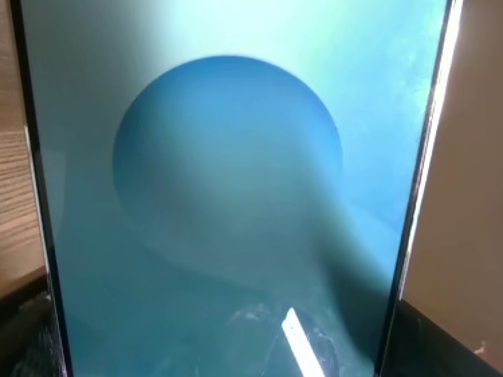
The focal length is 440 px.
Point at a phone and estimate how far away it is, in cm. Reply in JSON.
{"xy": [235, 48], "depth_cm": 7.3}
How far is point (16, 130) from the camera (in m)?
0.334
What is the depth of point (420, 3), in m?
0.070
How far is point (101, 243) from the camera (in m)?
0.085
